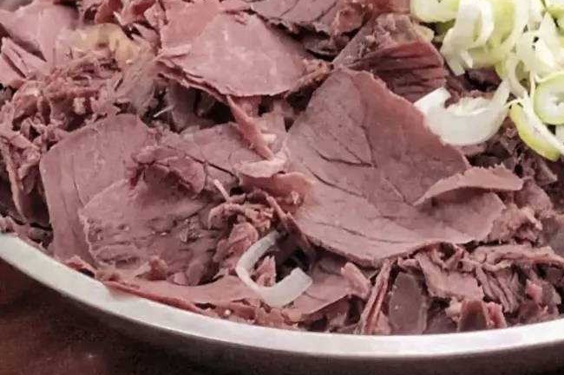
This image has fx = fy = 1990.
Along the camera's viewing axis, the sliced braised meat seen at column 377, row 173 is 60 cm out.
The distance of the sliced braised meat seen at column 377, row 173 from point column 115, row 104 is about 8 cm.
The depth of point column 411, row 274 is 57 cm.
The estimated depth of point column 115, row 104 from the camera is 61 cm.
